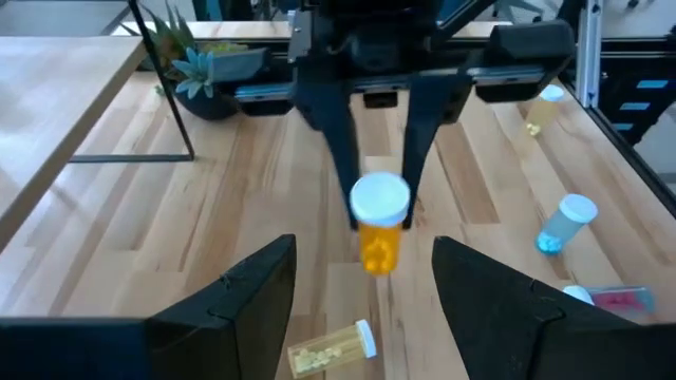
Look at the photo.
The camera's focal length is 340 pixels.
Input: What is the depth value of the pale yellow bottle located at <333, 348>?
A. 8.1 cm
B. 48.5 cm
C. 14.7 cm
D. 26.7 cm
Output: D.
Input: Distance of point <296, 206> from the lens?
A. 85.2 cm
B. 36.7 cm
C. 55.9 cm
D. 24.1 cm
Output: B.
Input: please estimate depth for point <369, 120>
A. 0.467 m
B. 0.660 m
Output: A.
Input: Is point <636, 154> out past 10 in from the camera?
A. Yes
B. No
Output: A.
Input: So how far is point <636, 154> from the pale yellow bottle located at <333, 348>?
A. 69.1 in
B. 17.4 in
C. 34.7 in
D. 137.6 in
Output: B.
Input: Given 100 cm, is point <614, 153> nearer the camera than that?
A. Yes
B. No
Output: A.
